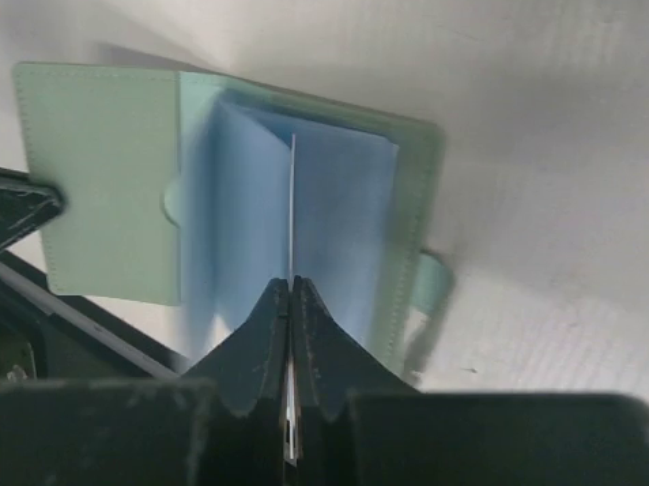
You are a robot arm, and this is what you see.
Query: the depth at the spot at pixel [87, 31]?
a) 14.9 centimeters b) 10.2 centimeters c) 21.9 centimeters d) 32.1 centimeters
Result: c
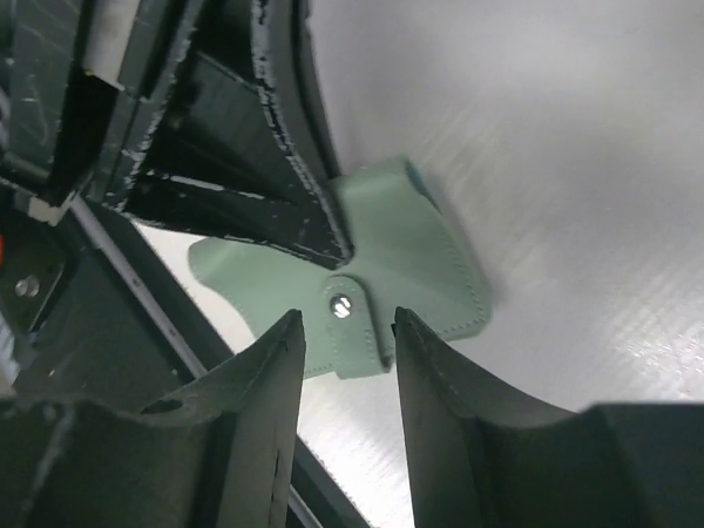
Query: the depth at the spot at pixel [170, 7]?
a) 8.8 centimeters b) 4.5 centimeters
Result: a
